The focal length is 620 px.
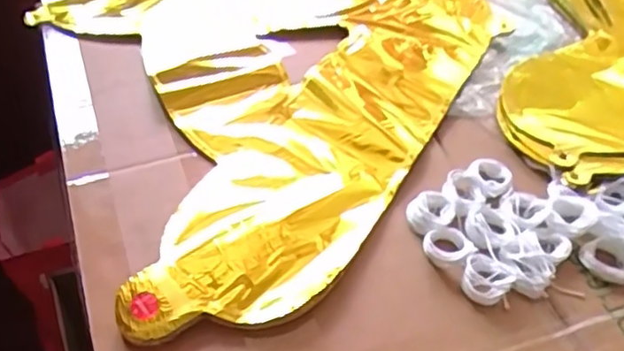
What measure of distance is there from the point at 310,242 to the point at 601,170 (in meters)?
0.199

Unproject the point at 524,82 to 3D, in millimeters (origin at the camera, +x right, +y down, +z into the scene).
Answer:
(160, -70, 491)

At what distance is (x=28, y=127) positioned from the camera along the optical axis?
0.833m

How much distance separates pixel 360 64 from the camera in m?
0.502

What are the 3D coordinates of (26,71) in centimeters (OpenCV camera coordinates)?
(-30.5, -11.2, 64.8)

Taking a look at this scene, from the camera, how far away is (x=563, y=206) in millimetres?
403

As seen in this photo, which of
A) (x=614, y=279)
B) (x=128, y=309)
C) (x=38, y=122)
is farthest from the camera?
(x=38, y=122)

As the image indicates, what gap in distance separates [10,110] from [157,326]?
1.860 ft

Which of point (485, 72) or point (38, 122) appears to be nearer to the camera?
point (485, 72)

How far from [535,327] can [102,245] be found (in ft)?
0.840

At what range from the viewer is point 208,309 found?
0.338 meters

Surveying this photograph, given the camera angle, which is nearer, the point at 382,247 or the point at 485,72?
the point at 382,247

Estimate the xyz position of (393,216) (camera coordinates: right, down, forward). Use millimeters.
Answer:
(51, 26, 400)

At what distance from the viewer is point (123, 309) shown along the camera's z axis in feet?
1.088

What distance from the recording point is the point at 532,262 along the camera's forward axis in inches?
14.46

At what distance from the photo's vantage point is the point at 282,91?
47.6 cm

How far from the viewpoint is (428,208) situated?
39.5 centimetres

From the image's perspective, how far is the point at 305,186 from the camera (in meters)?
0.409

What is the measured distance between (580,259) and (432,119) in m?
0.139

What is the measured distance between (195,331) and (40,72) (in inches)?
16.91

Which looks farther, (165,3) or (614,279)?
(165,3)

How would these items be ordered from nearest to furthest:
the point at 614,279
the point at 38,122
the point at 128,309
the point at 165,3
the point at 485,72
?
the point at 128,309 < the point at 614,279 < the point at 485,72 < the point at 165,3 < the point at 38,122
